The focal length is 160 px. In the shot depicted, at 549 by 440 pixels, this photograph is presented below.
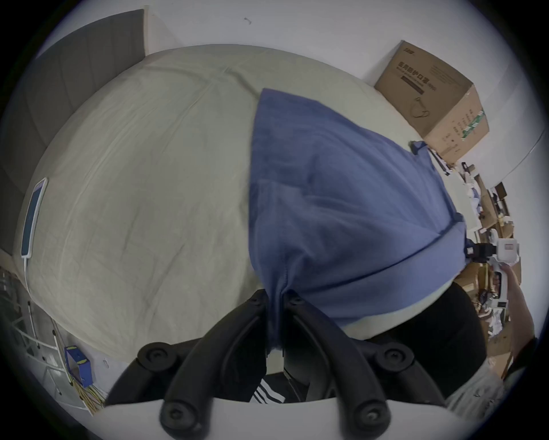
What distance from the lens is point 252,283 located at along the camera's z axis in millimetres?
129

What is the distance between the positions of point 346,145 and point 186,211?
0.257 m

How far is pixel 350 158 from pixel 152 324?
1.038ft

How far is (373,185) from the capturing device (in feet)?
0.699

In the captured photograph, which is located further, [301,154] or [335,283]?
[301,154]

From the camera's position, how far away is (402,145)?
344 millimetres

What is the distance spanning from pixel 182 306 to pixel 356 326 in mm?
171

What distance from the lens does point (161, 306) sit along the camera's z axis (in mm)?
101

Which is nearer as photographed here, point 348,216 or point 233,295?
point 233,295

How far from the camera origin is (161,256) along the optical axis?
0.381 feet

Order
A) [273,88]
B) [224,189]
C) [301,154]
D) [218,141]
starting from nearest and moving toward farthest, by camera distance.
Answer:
[224,189] < [218,141] < [301,154] < [273,88]

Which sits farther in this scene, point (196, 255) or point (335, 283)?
point (335, 283)

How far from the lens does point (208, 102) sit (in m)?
0.208

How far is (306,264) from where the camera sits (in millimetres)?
142

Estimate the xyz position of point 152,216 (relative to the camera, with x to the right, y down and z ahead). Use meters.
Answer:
(-0.116, -0.004, 0.126)

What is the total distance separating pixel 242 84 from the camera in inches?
10.04

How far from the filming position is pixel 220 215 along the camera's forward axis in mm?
143

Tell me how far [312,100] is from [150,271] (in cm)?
40.2

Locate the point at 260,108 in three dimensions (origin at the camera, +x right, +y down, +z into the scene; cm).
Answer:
(-2.4, -18.6, 22.7)

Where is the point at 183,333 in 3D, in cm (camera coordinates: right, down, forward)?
(-7.4, 9.1, 9.7)

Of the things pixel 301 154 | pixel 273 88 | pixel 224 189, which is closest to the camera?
pixel 224 189

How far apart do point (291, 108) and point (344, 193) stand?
7.34 inches

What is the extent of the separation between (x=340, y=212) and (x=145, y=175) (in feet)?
0.731
